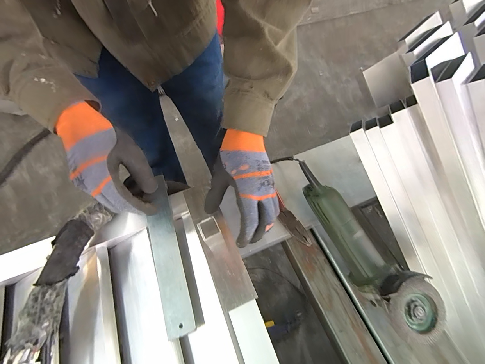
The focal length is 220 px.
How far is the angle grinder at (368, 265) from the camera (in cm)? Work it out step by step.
Endpoints: (298, 162), (445, 324)
Actual size ≈ 38.6 cm
Size in the image = √((445 - 298)² + (324 - 162)²) = 219 px
Distance from the camera = focal length · actual size / size in the image = 220 · 38.6 / 219 = 38.8 cm
